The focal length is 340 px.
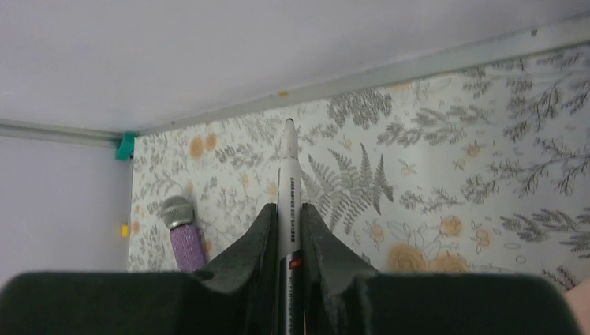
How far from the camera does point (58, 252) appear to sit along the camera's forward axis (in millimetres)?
694

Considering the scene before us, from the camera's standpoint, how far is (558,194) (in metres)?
0.258

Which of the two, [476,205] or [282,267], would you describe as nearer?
[282,267]

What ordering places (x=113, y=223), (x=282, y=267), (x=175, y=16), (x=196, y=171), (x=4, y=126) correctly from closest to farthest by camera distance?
(x=282, y=267) → (x=175, y=16) → (x=196, y=171) → (x=4, y=126) → (x=113, y=223)

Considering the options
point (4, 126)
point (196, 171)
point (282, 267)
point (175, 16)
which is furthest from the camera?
point (4, 126)

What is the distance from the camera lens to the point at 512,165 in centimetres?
27.9

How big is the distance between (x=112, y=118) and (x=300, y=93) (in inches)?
15.30

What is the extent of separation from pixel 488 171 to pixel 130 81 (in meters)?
0.405

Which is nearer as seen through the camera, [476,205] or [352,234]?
[476,205]

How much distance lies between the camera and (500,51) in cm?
29.5

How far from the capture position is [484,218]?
28.9cm

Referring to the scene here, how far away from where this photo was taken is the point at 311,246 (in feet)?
0.317

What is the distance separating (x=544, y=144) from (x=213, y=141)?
0.430m

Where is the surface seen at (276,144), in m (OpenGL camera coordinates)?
(-0.025, 0.030, -0.454)

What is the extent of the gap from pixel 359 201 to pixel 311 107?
0.133 meters

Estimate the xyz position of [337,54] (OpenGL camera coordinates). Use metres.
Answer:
(0.043, 0.115, -0.350)

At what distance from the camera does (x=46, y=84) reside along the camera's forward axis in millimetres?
425

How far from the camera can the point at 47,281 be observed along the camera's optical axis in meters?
0.033

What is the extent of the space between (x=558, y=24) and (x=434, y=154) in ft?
0.454

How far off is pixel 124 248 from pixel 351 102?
673 millimetres

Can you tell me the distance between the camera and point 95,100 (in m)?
0.505

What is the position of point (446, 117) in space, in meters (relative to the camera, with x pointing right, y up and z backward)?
(0.141, 0.046, -0.316)

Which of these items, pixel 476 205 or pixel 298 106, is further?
pixel 298 106
